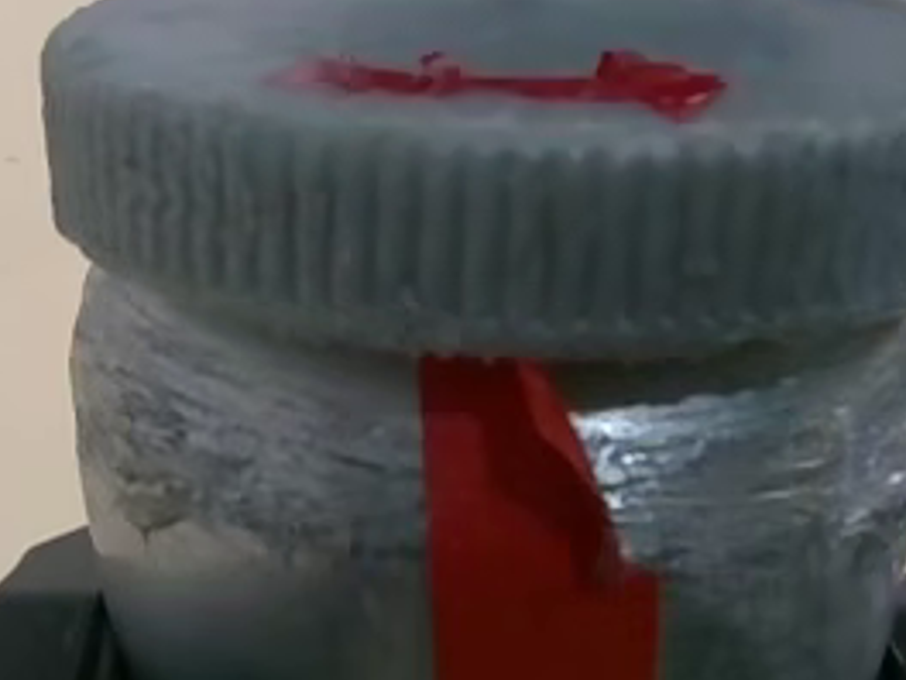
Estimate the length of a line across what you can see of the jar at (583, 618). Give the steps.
Real span ≈ 4.0 cm
Edges: (111, 618), (887, 618)
Apparent span = 887 - 111 = 776 px
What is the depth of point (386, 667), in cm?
6.1
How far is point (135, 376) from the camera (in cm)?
6.5
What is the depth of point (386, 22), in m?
0.07
